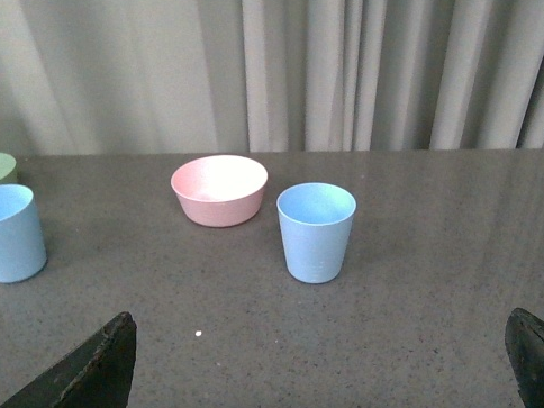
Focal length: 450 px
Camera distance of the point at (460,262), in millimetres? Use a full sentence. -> The distance between the lens and the point at (460,262) is 480 mm.
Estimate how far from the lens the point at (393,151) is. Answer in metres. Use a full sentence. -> The point at (393,151) lies at roughly 0.735 m from the camera.
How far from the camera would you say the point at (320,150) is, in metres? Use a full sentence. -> From the lens, the point at (320,150) is about 0.734 m away.
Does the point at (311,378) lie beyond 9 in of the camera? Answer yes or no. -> yes
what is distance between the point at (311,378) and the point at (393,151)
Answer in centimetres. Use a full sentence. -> The real-world distance between the point at (311,378) and the point at (393,151) is approximately 47.2 cm.
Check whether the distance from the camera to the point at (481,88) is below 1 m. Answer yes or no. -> yes
